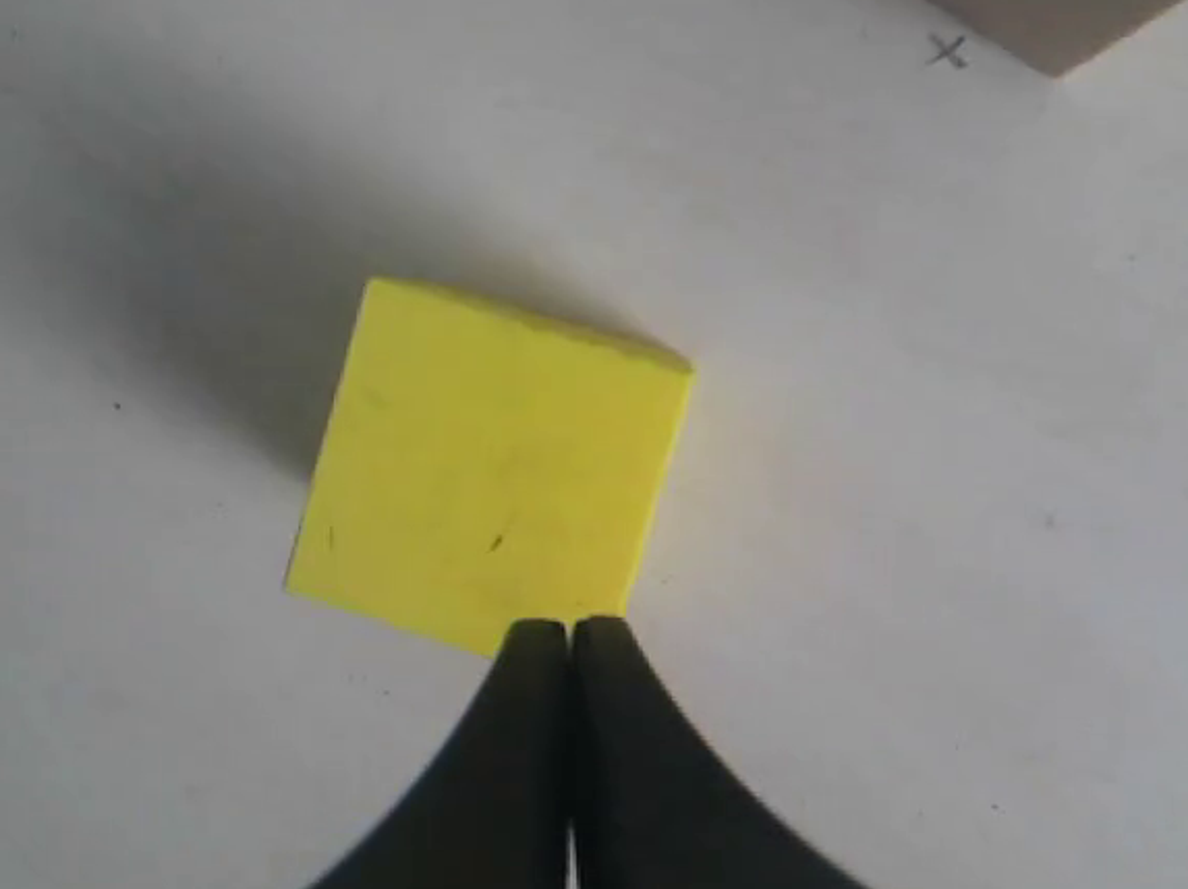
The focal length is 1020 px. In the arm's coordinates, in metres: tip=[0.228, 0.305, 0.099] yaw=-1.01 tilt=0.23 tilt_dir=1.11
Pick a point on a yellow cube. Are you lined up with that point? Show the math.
Yellow cube: at (502, 436)
Where the gripper would land: (598, 562)
Error right in the image ≈ -0.018 m
Error up in the image ≈ 0.021 m
Image right, in the arm's axes = (cos(yaw), sin(yaw)) = (cos(-1.01), sin(-1.01)) = (0.532, -0.847)
Image up, in the arm's axes = (-sin(yaw), cos(yaw)) = (0.847, 0.532)
Move = error right × image right + error up × image up = -0.018 × (0.532, -0.847) + 0.021 × (0.847, 0.532) = (0.008, 0.026) m
Target = tip + move = (0.228, 0.305) + (0.008, 0.026) = (0.236, 0.331) m
Length of the move = √(0.008² + 0.026²) = 0.027 m
Lined up (within 0.02 m)? 0.027 ≥ 0.02, so no
